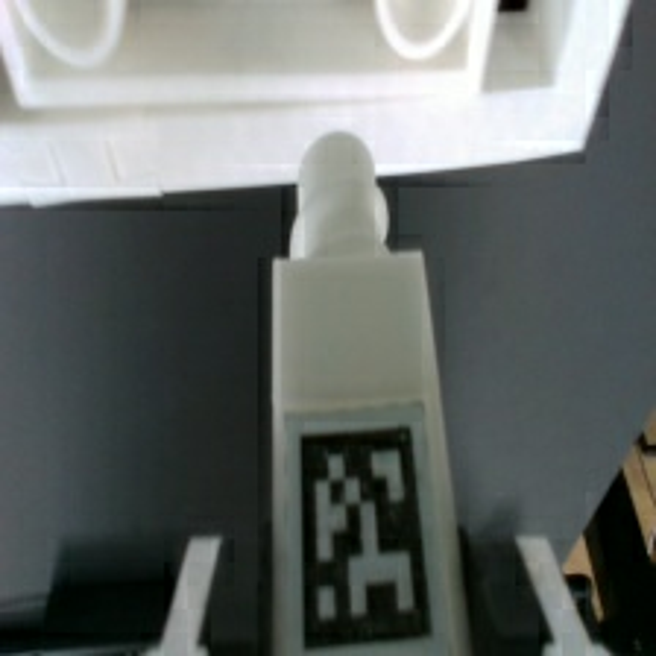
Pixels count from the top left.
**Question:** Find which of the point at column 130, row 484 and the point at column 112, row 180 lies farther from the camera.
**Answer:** The point at column 130, row 484 is deeper.

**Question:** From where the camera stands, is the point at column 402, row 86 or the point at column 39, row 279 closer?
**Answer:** That's the point at column 402, row 86.

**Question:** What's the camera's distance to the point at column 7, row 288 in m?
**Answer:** Close to 0.242 m.

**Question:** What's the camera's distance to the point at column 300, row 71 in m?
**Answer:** Approximately 0.166 m.

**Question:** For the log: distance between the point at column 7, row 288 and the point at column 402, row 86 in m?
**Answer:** I get 0.212 m.

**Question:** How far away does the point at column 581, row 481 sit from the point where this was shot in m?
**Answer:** It's about 0.389 m away.

